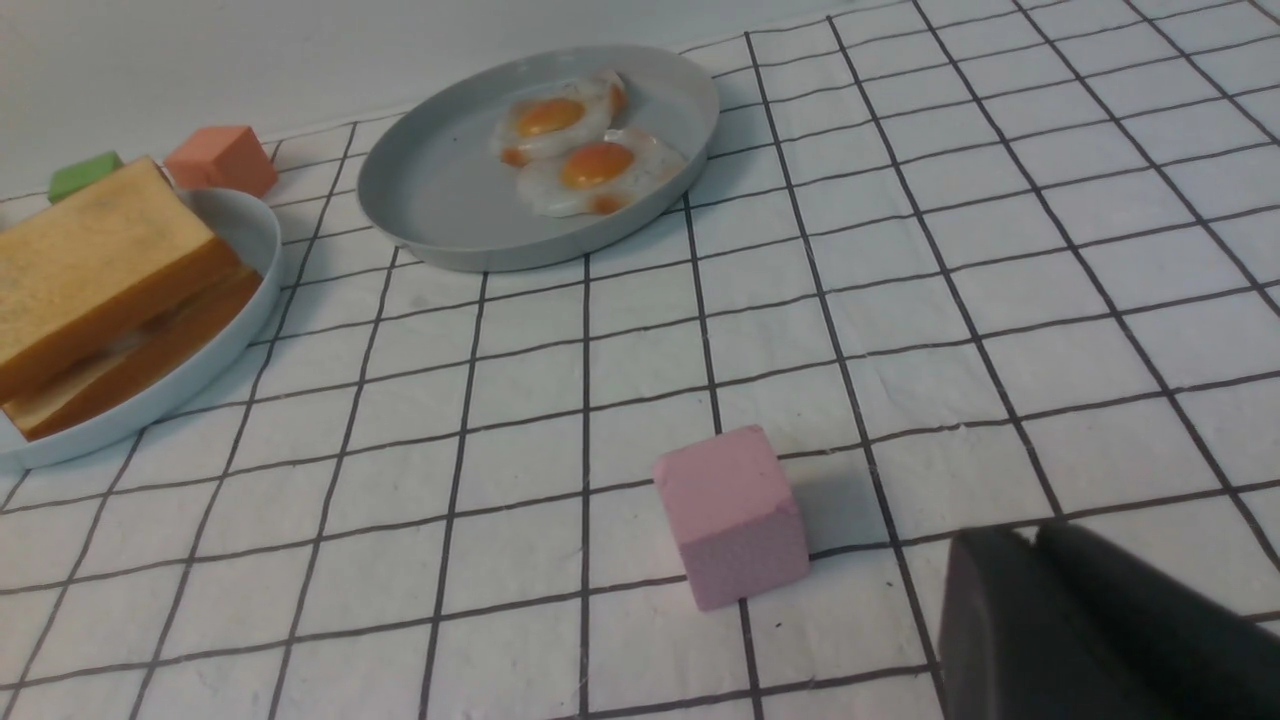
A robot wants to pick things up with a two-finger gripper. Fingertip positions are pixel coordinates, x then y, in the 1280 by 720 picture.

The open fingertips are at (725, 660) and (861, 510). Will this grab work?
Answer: No

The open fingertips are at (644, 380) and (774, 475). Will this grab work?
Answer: No

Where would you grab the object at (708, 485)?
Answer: [[644, 568], [825, 507]]

